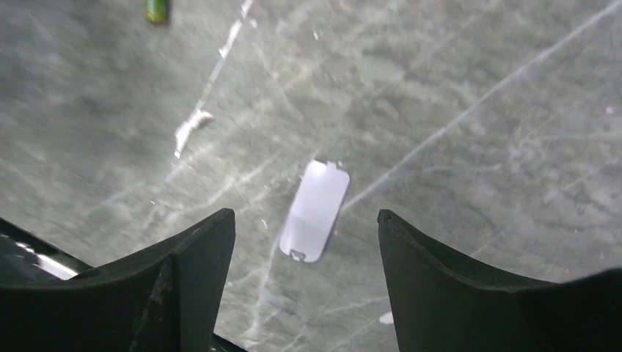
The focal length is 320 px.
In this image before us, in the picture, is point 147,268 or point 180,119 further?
point 180,119

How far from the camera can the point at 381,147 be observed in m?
0.192

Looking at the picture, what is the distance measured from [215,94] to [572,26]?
0.207 metres

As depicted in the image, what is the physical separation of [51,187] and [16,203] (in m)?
0.029

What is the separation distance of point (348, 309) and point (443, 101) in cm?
14.5

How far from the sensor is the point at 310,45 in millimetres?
184

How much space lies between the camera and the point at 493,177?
0.191 meters

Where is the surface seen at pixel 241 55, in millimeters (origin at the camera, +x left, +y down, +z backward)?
(44, -70, -187)

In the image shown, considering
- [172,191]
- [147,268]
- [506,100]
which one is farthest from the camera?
[172,191]

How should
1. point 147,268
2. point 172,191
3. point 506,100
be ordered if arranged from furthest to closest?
point 172,191
point 506,100
point 147,268

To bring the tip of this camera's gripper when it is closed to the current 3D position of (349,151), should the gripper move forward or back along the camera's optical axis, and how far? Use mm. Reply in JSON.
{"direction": "forward", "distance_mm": 44}

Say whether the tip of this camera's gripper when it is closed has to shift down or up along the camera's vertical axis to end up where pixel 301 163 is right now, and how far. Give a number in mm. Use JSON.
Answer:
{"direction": "up", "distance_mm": 26}

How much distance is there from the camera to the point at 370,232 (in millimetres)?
201

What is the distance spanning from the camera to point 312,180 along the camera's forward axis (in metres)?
0.197

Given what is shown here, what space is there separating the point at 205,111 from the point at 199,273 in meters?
0.118

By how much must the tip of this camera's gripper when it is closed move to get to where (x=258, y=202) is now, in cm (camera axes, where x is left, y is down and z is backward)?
(3.1, -0.1, -5.3)

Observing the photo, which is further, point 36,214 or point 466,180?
point 36,214

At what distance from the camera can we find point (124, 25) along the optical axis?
0.618ft

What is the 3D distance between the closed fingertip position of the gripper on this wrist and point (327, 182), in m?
0.051

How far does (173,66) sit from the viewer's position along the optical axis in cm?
19.1

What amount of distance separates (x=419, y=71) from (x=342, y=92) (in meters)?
0.046

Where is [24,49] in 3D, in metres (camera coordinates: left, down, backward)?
(0.180, -0.077, -0.194)

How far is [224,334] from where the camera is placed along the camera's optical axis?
0.723 feet

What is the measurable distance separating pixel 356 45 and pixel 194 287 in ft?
0.495

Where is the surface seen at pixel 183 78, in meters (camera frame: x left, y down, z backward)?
(0.081, -0.058, -0.192)

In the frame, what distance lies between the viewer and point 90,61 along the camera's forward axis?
0.193 metres
